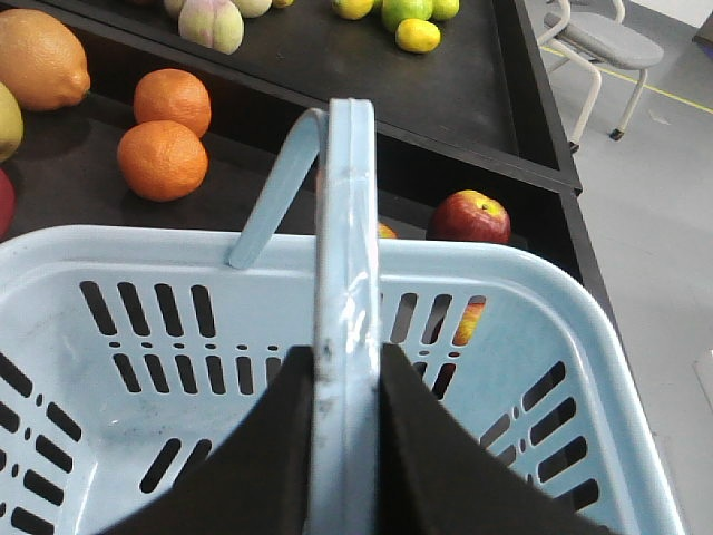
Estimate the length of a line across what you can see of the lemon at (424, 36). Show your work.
Real size: about 7.4 cm
Edges: (396, 36), (440, 36)
Size in the image = 440 - 396 = 44 px
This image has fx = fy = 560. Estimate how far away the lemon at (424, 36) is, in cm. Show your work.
Distance = focal length * real size / size in the image = 560 * 7.4 / 44 = 94.2 cm
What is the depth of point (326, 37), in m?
0.896
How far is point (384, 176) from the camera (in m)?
0.629
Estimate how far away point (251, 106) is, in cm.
59.6
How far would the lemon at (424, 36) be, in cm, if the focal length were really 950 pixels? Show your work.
Distance = focal length * real size / size in the image = 950 * 7.4 / 44 = 159.8 cm
